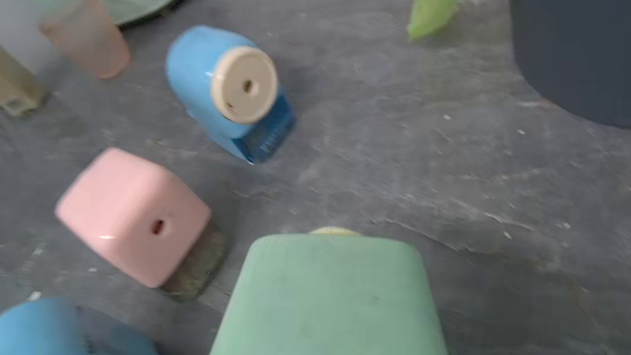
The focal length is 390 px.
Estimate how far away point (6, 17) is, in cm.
61.7
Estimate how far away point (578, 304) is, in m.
0.177
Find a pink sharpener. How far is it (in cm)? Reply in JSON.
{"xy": [129, 207], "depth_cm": 20.8}
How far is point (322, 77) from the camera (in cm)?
34.0
